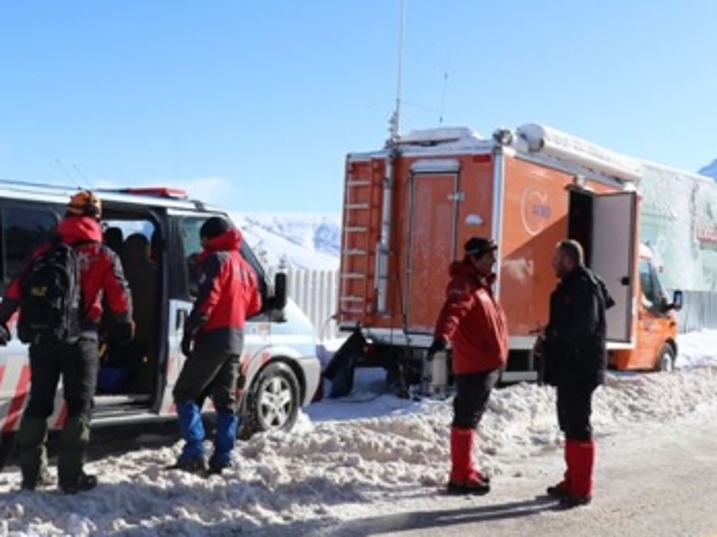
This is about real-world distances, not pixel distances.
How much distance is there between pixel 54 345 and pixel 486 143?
639 cm

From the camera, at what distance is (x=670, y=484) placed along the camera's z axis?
718 cm

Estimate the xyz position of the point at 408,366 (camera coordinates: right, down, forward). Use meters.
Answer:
(0.59, 1.17, 11.16)

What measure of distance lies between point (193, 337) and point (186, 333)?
89 millimetres

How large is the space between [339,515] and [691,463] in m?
3.72

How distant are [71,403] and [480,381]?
2.74 metres

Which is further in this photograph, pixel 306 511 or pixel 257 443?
pixel 257 443

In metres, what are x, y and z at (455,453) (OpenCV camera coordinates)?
(0.68, 1.30, 6.55)

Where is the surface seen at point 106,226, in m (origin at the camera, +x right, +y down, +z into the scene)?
(-1.97, -0.33, 7.34)

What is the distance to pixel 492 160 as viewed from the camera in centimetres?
1070

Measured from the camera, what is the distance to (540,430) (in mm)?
9414

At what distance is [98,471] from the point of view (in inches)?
264

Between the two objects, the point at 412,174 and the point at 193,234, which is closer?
the point at 193,234

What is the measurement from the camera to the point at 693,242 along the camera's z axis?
33925 mm

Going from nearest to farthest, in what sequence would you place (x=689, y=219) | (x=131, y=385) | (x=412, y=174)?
(x=131, y=385) < (x=412, y=174) < (x=689, y=219)

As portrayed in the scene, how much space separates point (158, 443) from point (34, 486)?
7.00 ft

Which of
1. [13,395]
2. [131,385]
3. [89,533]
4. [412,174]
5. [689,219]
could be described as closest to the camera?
[89,533]

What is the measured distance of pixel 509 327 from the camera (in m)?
11.0

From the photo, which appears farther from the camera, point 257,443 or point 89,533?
point 257,443

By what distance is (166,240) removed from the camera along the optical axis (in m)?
7.26

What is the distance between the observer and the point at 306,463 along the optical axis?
695 centimetres

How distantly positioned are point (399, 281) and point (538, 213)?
1863mm

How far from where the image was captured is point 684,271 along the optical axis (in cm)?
3321
